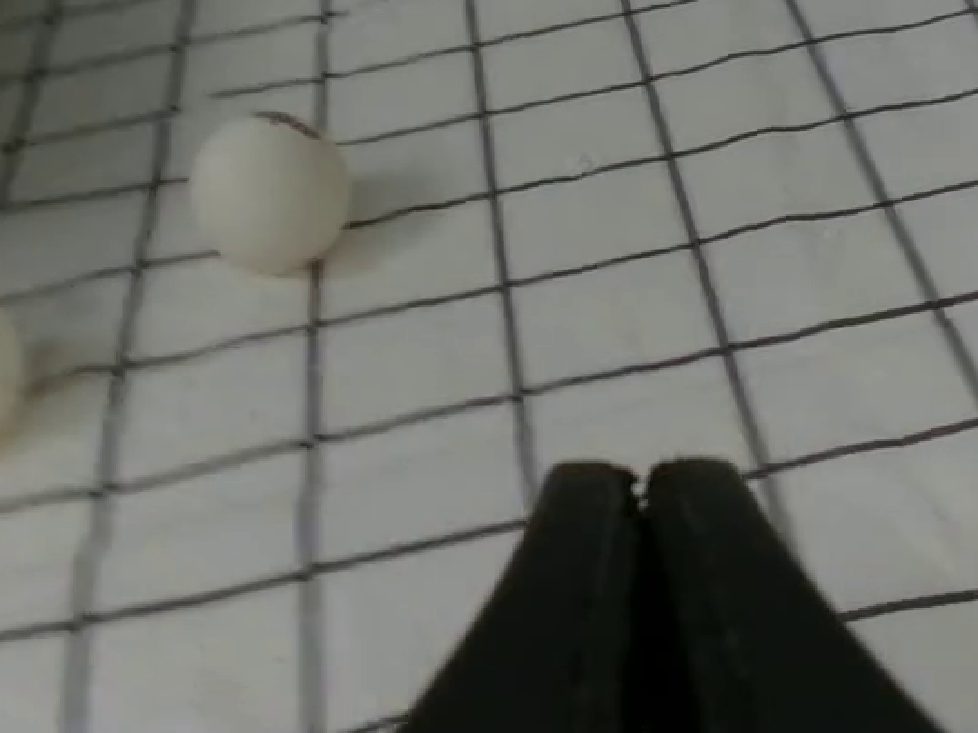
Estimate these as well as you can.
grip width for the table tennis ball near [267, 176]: 4.0 centimetres
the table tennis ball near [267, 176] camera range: 41.0 centimetres
